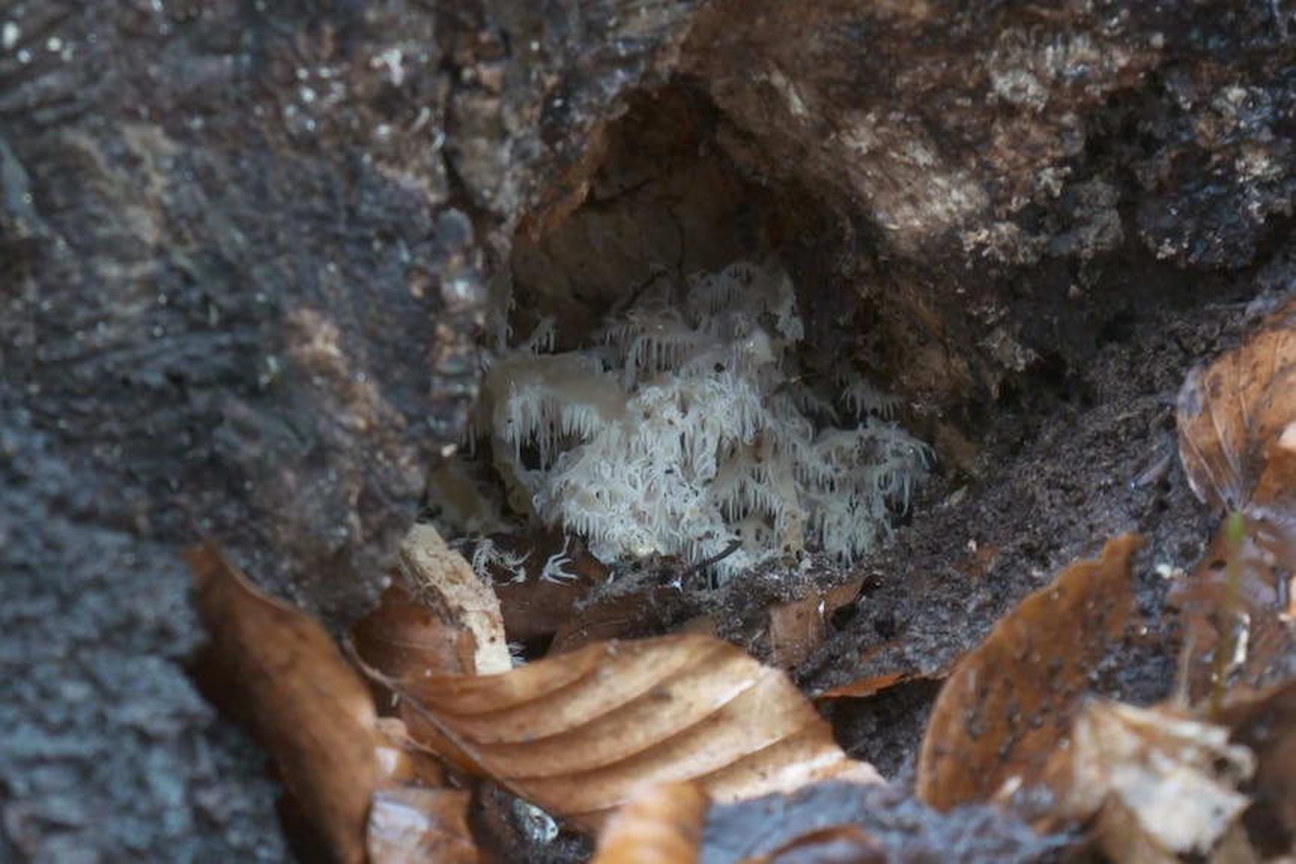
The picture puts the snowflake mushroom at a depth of three hundred fifty-nine millimetres.
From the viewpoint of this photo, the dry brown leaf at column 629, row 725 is two hundred seventy-one millimetres away.
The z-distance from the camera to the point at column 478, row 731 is two hundred seventy-two millimetres.
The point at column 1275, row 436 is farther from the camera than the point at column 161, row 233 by forty-five millimetres.
